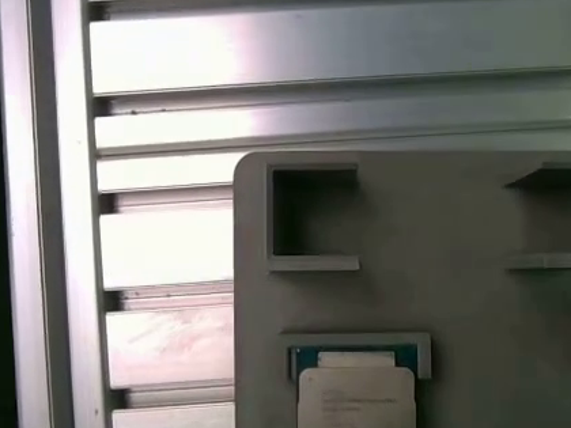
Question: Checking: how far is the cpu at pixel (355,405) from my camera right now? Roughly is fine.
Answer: 0.19 meters

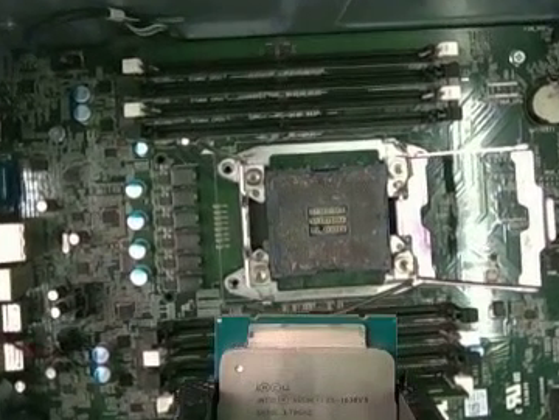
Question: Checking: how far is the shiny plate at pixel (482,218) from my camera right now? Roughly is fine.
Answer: 0.31 meters

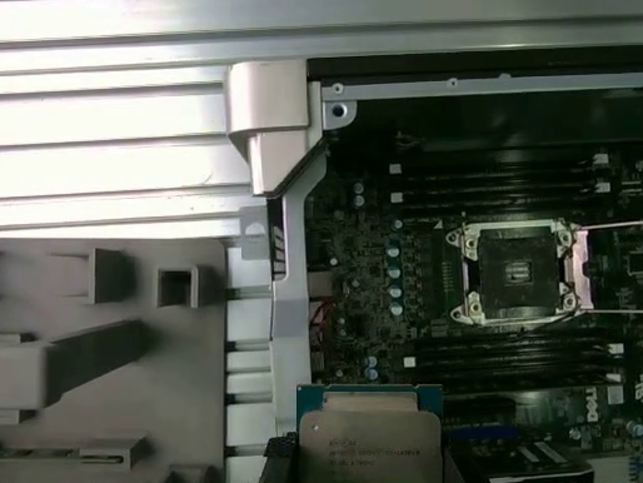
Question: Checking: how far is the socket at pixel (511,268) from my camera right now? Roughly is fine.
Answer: 0.36 meters

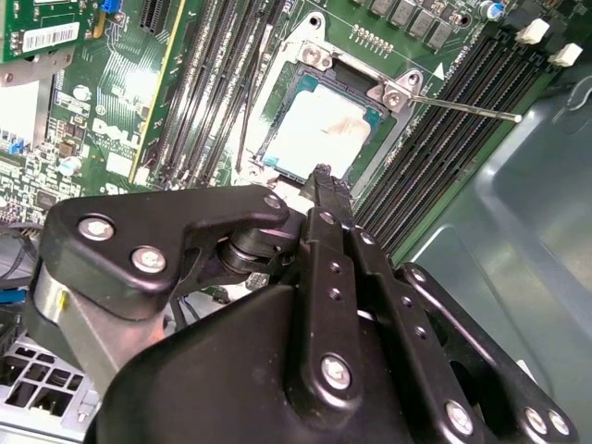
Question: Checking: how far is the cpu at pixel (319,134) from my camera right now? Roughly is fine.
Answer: 0.19 meters

